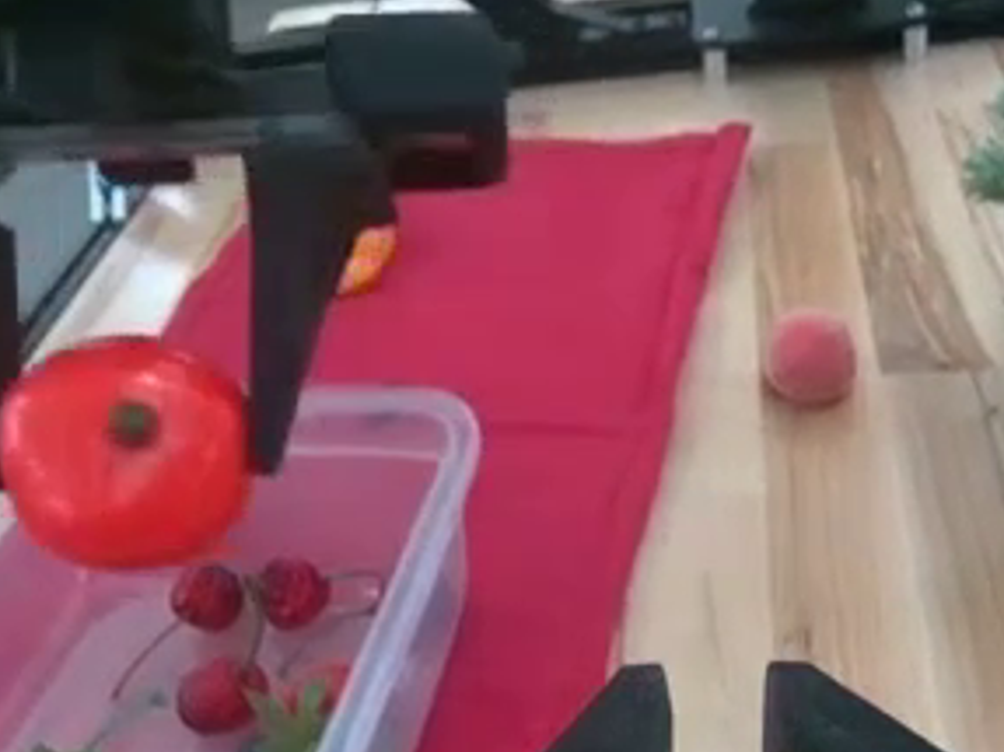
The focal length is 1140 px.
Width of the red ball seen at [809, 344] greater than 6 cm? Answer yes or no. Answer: No
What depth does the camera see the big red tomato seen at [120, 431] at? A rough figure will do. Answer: About 25 cm from the camera.
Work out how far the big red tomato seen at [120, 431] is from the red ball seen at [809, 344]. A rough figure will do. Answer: 23 cm
